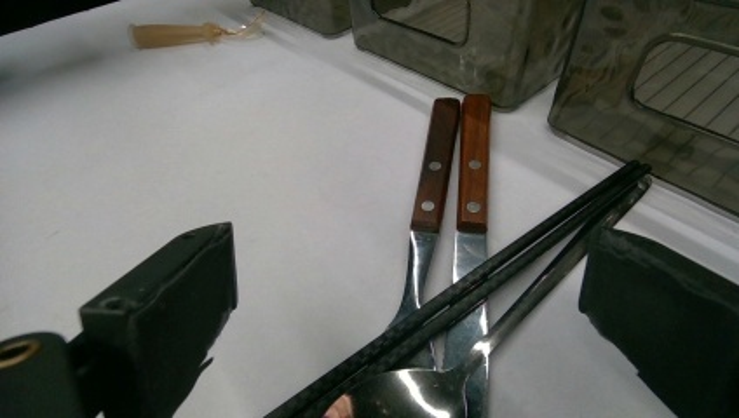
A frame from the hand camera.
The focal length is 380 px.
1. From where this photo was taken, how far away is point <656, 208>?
16.6cm.
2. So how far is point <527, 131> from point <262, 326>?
16.9cm.
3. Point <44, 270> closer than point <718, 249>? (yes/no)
No.
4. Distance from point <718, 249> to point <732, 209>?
2.2cm.
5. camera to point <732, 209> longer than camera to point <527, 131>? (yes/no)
No.
